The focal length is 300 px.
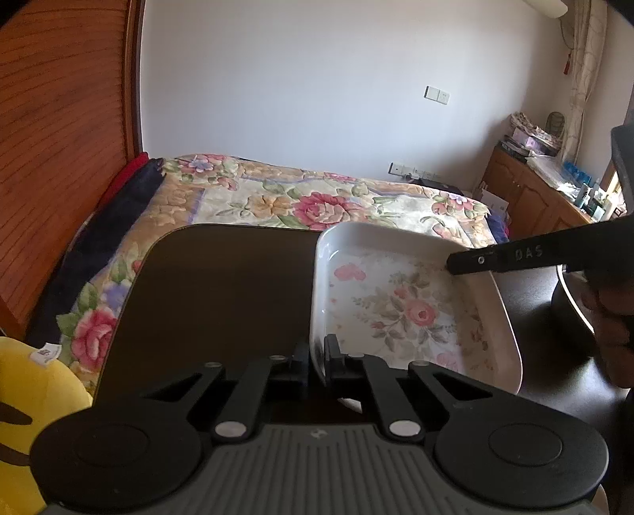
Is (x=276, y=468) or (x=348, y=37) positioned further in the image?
(x=348, y=37)

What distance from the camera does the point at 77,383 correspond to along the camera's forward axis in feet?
0.934

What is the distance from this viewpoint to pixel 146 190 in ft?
2.419

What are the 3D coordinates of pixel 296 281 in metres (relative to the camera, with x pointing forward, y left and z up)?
(0.208, 0.016, -0.005)

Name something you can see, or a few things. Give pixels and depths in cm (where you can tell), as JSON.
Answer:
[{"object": "steel bowl", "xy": [571, 293]}, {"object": "dark bench", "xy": [206, 301], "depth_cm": 18.3}, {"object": "floral plate", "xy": [400, 313], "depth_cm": 19.4}]

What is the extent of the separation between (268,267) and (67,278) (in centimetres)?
53.6

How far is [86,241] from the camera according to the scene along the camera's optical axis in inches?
20.57

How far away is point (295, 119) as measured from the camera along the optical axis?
5.173ft

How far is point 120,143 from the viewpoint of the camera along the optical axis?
2.255ft

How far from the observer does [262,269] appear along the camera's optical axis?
212mm

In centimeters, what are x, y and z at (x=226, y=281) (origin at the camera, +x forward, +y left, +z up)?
(19.8, 6.5, -0.5)

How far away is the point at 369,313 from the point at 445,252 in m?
0.090

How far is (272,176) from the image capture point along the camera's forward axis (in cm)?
104.4

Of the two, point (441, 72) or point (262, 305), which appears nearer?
point (262, 305)

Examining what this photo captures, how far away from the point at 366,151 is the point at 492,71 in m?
1.047

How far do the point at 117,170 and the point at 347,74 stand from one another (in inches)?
52.11

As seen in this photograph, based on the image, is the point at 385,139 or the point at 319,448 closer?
the point at 319,448

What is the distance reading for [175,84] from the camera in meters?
1.344
